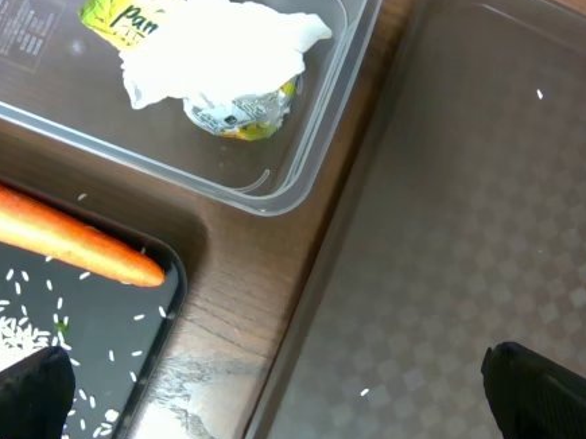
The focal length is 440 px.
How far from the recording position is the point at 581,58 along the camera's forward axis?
308mm

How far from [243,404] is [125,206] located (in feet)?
0.457

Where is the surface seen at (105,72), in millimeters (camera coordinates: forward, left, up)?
(266, 117, 92)

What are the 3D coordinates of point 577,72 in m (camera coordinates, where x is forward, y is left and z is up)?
(0.307, -0.198, 0.103)

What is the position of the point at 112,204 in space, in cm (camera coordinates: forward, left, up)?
(26.4, 11.1, 1.0)

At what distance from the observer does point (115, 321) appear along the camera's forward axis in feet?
0.833

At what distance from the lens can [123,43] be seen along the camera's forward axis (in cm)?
24.0

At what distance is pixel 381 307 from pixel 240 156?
129 millimetres

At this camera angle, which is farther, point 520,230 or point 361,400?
point 520,230

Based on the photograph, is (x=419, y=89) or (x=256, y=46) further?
(x=419, y=89)

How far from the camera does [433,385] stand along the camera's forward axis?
10.87 inches

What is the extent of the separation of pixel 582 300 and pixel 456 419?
0.380 ft

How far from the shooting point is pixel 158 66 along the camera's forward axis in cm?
23.1

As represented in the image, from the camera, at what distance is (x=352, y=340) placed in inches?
10.72

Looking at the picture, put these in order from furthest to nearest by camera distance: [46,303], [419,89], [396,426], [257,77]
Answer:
1. [419,89]
2. [396,426]
3. [46,303]
4. [257,77]

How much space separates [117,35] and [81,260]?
0.421ft

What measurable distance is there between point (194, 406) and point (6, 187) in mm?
174

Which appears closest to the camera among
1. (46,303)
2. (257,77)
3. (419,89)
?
(257,77)

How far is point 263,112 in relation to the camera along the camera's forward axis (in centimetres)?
22.5

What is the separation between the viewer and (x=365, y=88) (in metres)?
0.289

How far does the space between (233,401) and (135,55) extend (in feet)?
0.681

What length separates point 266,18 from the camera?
9.28 inches

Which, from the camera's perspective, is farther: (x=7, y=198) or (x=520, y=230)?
(x=520, y=230)
